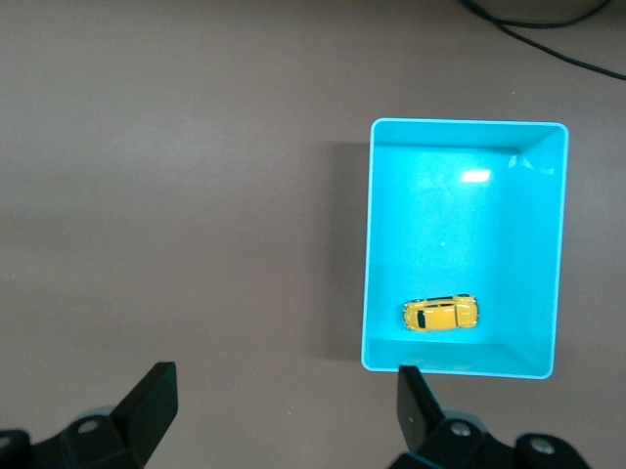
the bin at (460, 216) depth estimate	56.5 cm
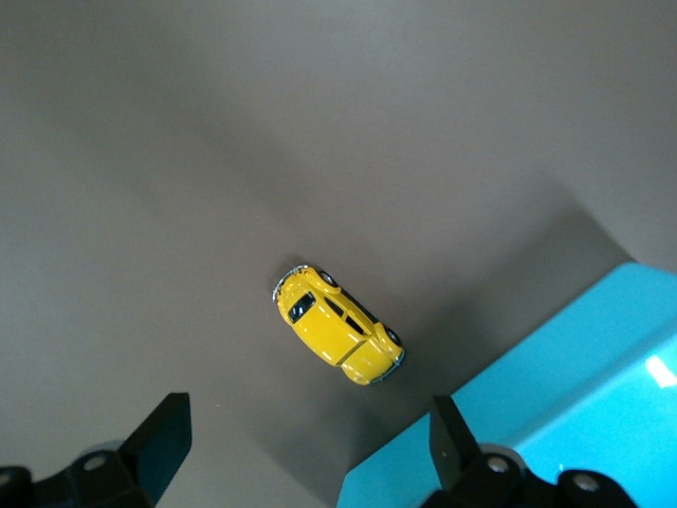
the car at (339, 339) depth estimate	30.7 cm
